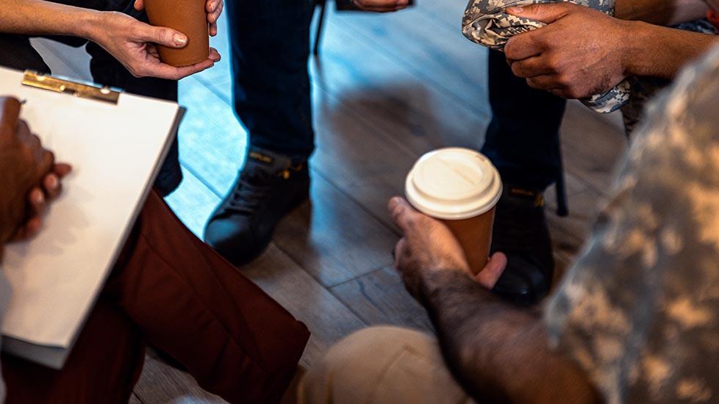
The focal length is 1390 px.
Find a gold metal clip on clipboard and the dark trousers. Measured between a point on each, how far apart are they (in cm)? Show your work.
Gold metal clip on clipboard: at (70, 87), depth ≈ 146.7 cm
Dark trousers: at (289, 10), depth ≈ 200.9 cm
Offset in the image plane ≈ 24.1 cm
Depth offset = 200.9 - 146.7 = 54.2 cm
Straight-line distance = √(offset in the image plane² + depth offset²) = √(24.1² + 54.2²) = 59.3 cm
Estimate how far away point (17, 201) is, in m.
1.362
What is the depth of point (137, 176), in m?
1.422
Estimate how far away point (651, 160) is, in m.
1.125
